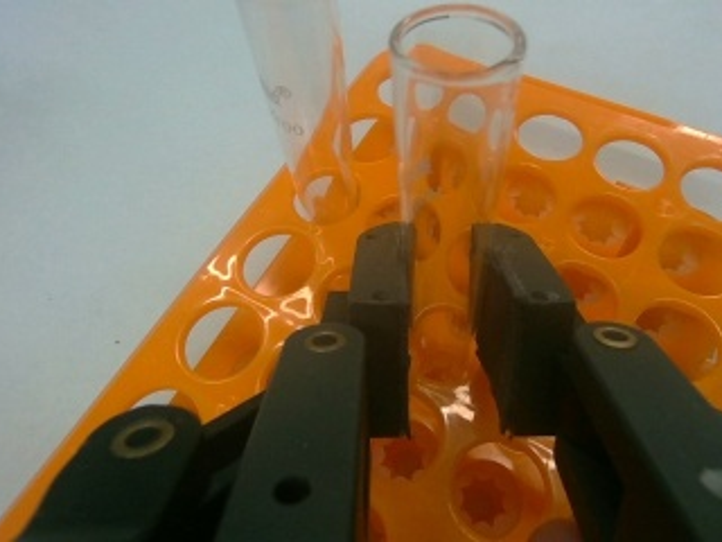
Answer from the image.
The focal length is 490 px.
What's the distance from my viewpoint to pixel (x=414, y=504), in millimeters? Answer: 92 mm
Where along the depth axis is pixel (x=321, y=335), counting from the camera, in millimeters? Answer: 76 mm
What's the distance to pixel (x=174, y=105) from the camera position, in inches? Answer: 8.9 in
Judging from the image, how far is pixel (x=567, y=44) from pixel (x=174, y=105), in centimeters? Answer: 18.0 cm
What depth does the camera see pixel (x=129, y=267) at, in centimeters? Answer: 18.6 cm
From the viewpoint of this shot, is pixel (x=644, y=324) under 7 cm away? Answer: no
